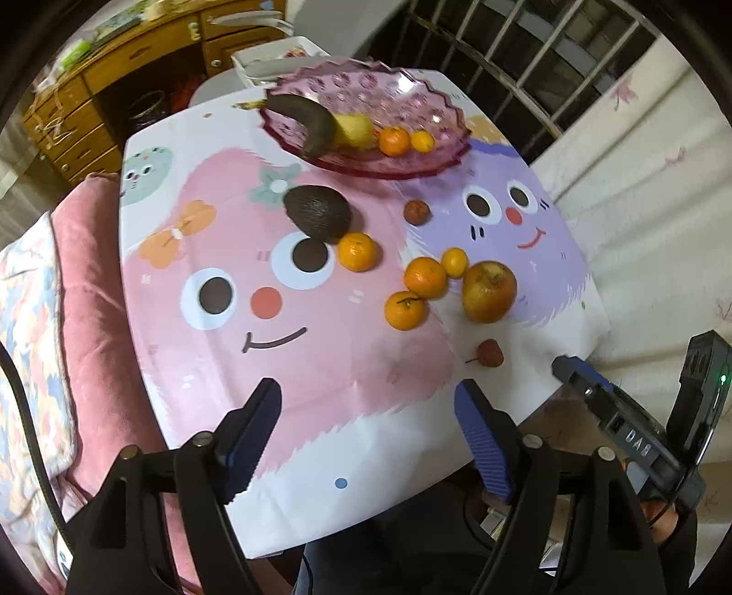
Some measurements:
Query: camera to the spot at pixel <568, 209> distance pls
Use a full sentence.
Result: The spot at pixel <568, 209> lies at roughly 394 millimetres from the camera.
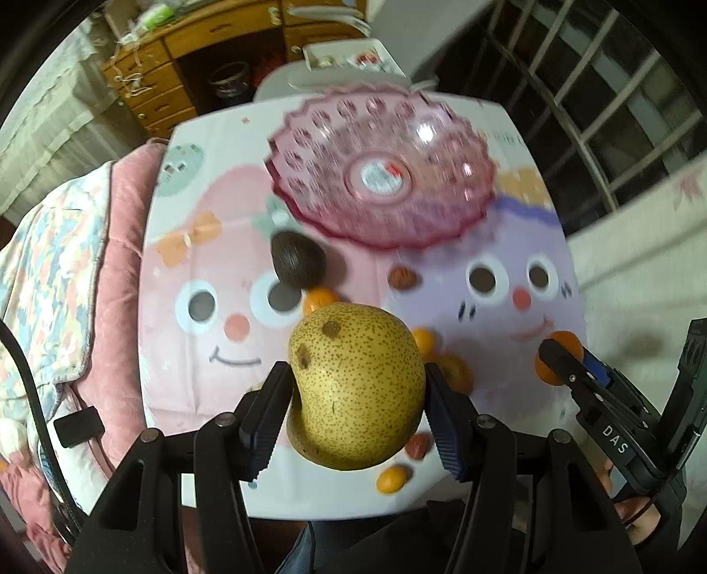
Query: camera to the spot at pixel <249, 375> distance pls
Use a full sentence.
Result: The spot at pixel <249, 375> lies at roughly 292 millimetres from the camera.
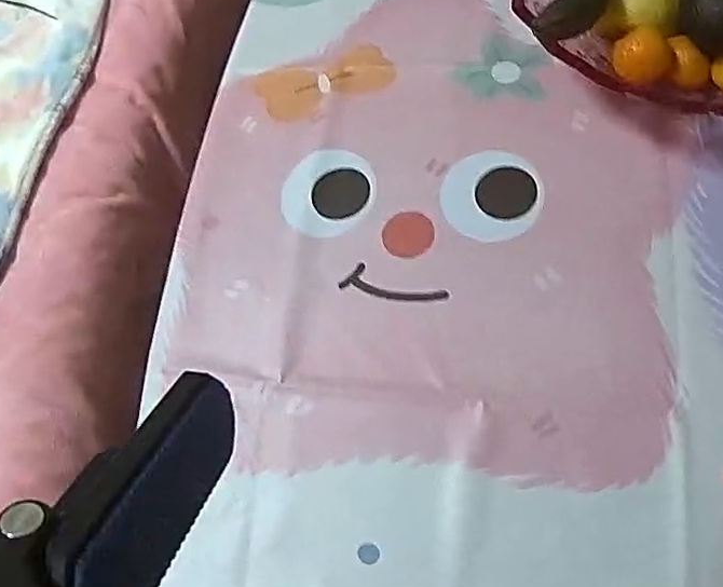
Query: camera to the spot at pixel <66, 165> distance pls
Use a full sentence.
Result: The spot at pixel <66, 165> lies at roughly 691 millimetres from the camera.
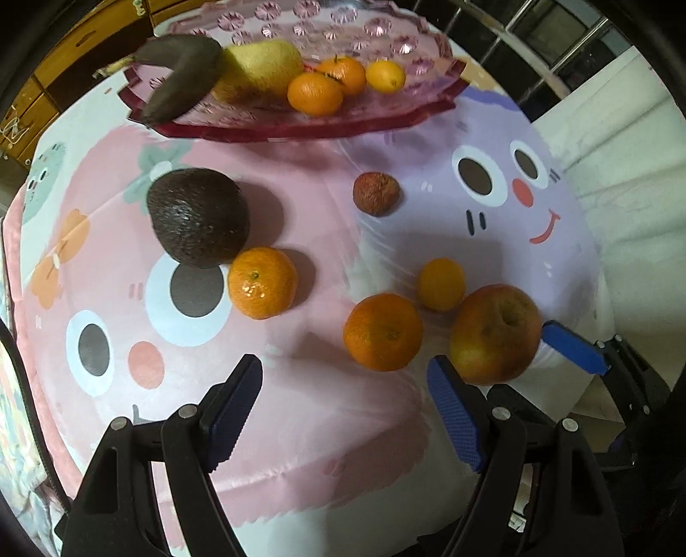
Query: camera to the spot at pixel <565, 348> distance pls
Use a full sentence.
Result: The spot at pixel <565, 348> lies at roughly 128 millimetres from the camera.
